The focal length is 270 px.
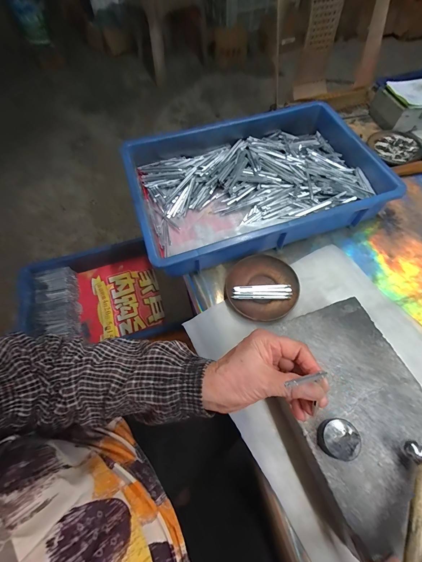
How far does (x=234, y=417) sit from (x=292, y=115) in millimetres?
571

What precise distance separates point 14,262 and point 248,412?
4.629 feet

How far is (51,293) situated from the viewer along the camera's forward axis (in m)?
0.720

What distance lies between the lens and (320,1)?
0.757 metres

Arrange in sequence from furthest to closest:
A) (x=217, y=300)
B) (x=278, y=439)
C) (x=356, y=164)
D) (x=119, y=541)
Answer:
(x=356, y=164) → (x=217, y=300) → (x=278, y=439) → (x=119, y=541)

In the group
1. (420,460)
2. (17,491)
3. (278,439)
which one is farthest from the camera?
(278,439)

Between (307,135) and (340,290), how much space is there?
1.191 feet

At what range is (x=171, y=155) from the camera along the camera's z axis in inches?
21.01

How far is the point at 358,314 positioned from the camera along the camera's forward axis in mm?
358

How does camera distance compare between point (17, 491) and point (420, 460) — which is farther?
point (420, 460)

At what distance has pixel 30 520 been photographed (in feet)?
0.615

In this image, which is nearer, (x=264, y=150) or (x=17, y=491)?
(x=17, y=491)

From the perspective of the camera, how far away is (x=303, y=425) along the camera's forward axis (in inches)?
11.95

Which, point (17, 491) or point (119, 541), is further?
point (119, 541)

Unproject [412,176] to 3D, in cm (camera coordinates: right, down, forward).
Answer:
(41.0, -21.4, 55.0)

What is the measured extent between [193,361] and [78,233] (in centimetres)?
110.1

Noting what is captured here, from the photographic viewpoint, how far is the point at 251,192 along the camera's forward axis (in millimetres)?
514

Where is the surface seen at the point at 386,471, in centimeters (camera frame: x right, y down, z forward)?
(18.1, 19.8, 27.9)

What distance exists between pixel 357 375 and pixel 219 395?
0.185 m

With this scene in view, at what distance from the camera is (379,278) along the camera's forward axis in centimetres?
44.6

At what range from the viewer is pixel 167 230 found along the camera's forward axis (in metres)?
0.497

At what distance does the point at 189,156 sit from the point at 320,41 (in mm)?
692

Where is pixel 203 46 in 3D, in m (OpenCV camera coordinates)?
(-0.042, -1.330, 1.528)
